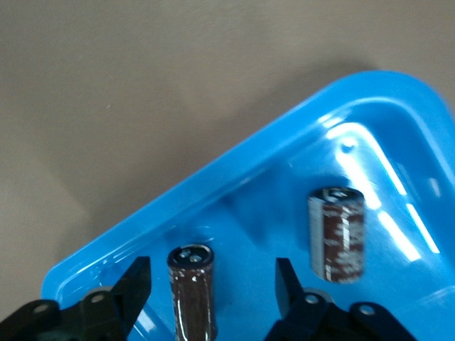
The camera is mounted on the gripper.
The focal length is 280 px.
Question: How far is the dark brown cylindrical capacitor at pixel [190, 262] from the end of the gripper fingers?
Answer: 1.6 cm

Question: Sideways and up-down adjustment to point the claw at the blue tray at pixel [375, 134]?
[A] 8.9 cm to the left, 8.4 cm down [B] 8.9 cm to the right, 8.4 cm up [C] 8.9 cm to the right, 8.4 cm down [D] 8.9 cm to the left, 8.4 cm up
Answer: B

Question: Checking: how far is the blue tray at pixel [375, 134] from my camera right now?
[A] 22.8 cm [B] 14.8 cm
Answer: B

